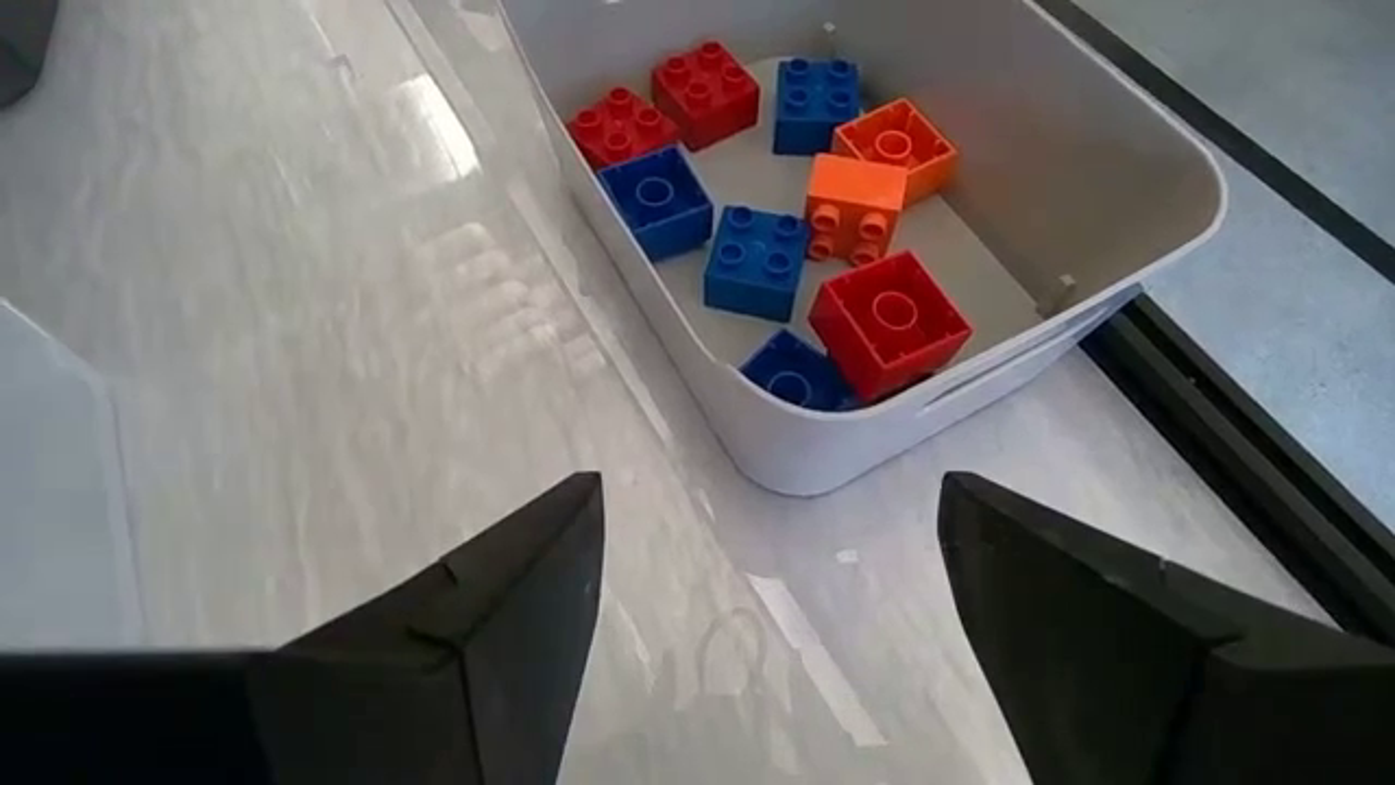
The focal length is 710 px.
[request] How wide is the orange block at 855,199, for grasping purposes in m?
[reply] 0.030
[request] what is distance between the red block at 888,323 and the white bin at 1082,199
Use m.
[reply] 0.075
